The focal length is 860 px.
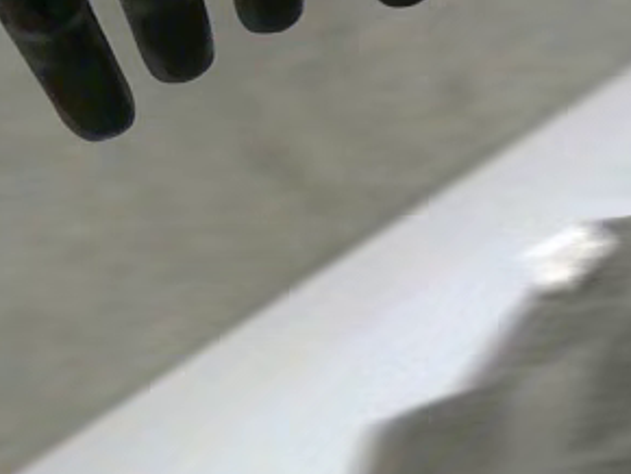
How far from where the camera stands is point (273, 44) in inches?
28.62

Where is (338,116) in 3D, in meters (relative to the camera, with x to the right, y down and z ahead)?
(0.021, -0.102, 0.751)

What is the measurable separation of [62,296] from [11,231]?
0.199ft

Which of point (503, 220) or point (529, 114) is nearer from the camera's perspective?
point (503, 220)

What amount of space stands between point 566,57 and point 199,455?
0.523m

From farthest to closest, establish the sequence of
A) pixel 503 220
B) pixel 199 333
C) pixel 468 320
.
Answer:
1. pixel 199 333
2. pixel 503 220
3. pixel 468 320

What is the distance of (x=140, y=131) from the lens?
0.701 meters

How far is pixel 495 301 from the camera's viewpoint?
1.658 feet

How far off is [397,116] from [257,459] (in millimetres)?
381

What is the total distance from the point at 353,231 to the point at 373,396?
11.95 inches

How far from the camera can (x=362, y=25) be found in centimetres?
74.9

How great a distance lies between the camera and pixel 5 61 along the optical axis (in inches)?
26.23

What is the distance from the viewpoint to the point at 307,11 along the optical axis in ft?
2.408

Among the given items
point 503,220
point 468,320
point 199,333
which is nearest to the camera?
point 468,320

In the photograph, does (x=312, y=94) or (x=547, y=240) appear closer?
(x=547, y=240)

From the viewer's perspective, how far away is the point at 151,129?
0.704m

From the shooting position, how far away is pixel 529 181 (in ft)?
2.209

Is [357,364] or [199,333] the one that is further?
[199,333]

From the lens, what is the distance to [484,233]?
0.622 m

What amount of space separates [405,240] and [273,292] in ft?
0.414

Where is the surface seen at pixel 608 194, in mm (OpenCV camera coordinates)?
(197, -29, 561)

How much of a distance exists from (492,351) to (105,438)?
0.342 meters

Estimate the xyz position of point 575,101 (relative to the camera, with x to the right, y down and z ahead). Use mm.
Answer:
(253, -133, 823)
